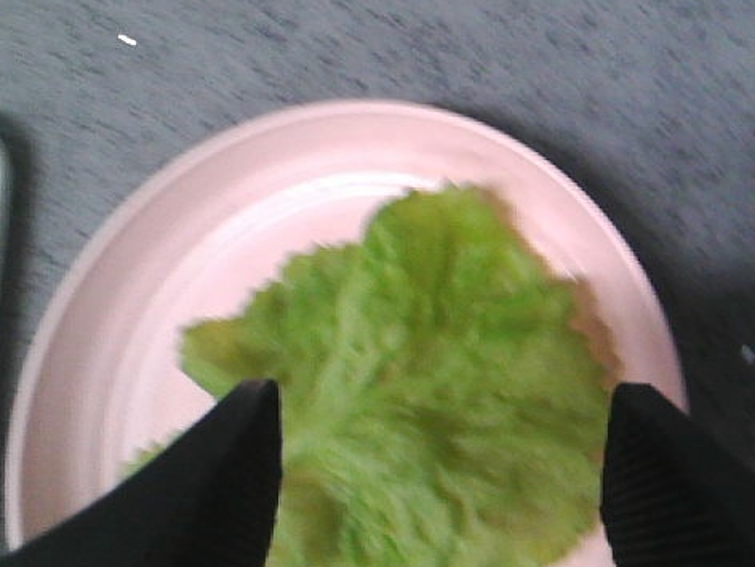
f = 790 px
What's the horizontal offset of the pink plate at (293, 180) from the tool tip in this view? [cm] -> Left by 4.8 centimetres.
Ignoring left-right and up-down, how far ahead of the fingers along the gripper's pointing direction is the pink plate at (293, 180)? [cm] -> ~14.6 centimetres.
